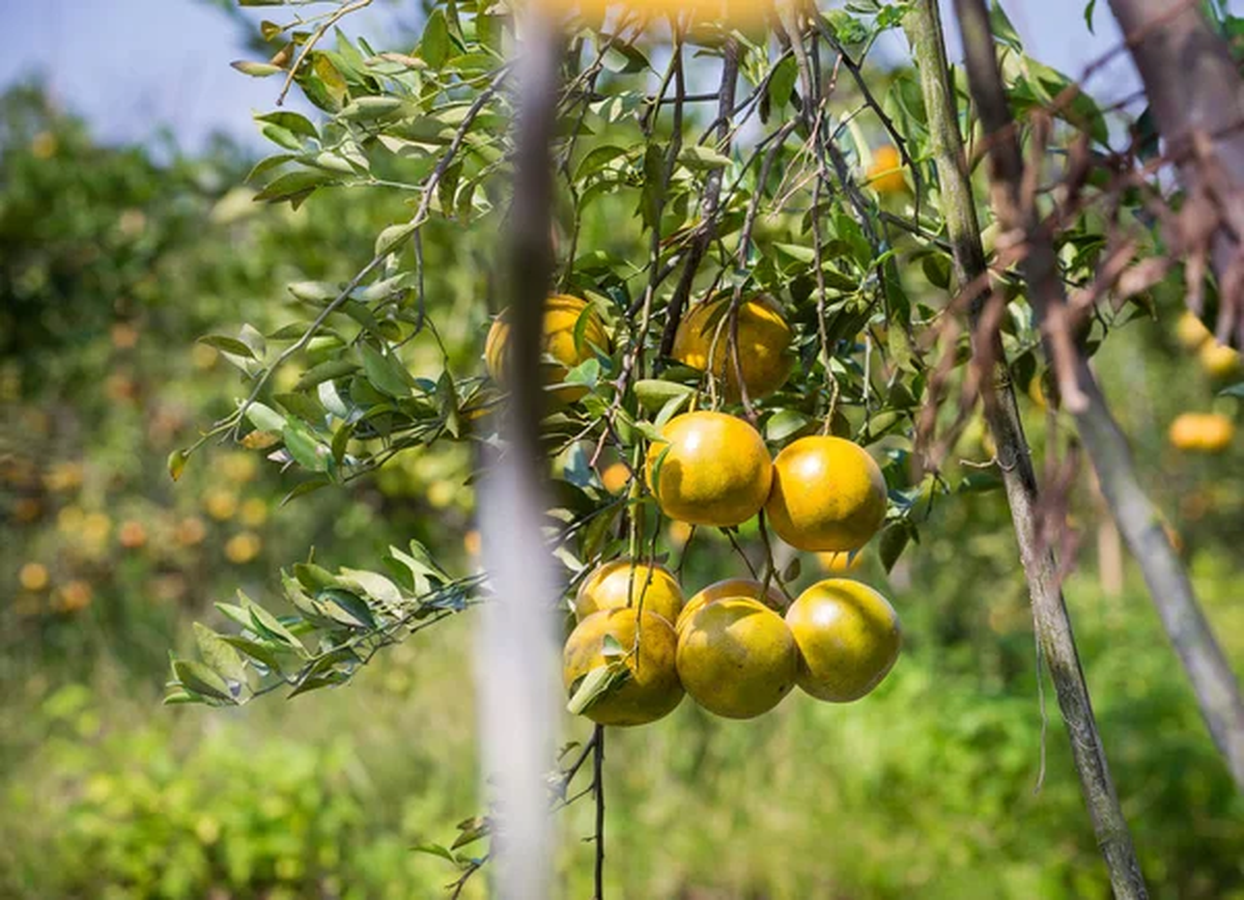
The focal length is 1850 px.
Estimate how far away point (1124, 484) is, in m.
0.697
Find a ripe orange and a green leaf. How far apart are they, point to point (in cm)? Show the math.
Ripe orange: at (842, 639), depth ≈ 105.6 cm
Green leaf: at (293, 185), depth ≈ 112.5 cm
Gap across the image ≈ 42.3 cm
Depth gap = 112.5 − 105.6 = 6.9 cm
Straight-line distance = √(gap across the image² + depth gap²) = √(42.3² + 6.9²) = 42.9 cm
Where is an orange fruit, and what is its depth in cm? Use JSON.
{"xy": [826, 494], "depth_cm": 102.3}
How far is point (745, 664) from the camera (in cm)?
102.3
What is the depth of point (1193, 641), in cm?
68.3
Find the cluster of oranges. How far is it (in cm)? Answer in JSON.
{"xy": [722, 490], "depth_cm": 100.3}
